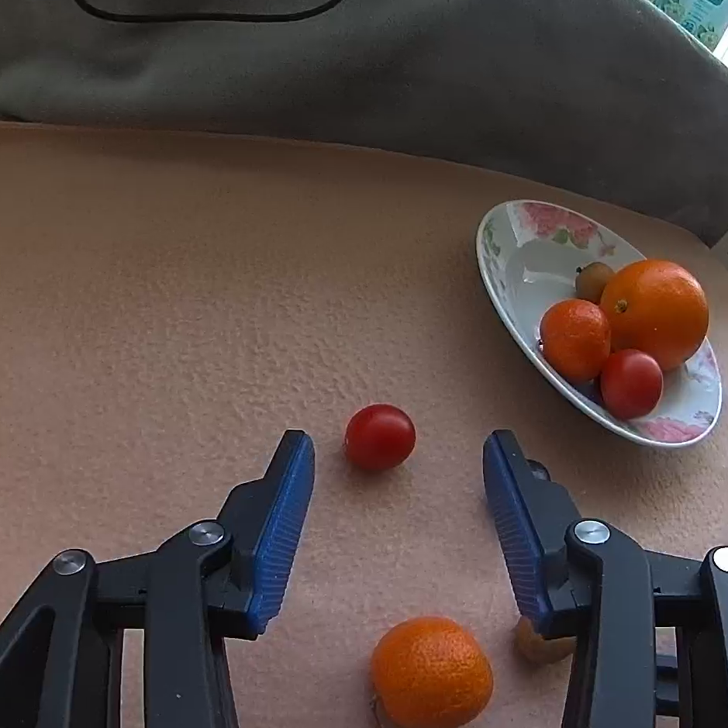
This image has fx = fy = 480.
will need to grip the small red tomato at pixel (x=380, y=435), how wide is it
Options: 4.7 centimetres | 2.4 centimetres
2.4 centimetres
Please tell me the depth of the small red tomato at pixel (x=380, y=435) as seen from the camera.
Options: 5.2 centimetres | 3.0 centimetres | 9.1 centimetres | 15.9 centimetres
15.9 centimetres
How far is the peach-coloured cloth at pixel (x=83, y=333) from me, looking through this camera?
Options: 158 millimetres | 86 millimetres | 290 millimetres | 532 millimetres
158 millimetres
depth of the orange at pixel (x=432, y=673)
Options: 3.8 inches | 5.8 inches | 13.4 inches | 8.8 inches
3.8 inches
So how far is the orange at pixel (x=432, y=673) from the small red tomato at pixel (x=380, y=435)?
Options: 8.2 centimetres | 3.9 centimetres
8.2 centimetres
